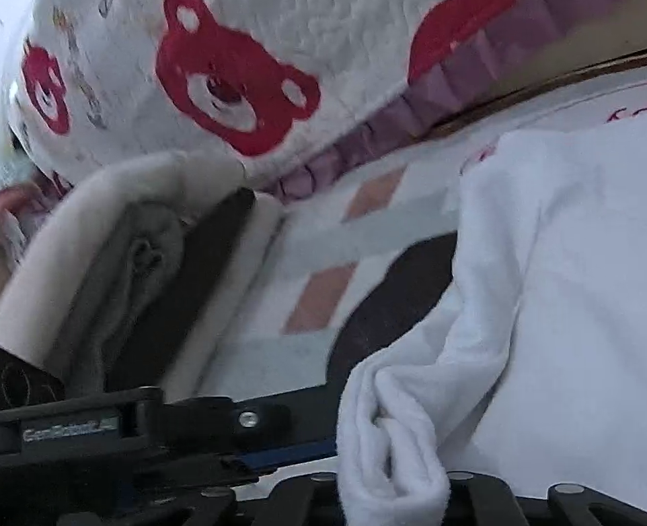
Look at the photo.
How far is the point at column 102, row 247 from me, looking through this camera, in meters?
0.431 m
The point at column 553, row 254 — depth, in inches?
8.5 in
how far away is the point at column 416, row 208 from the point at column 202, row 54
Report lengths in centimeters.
35.7 cm
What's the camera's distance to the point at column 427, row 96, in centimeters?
47.7 cm
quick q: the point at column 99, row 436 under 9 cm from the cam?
No
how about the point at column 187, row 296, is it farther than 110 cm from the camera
No
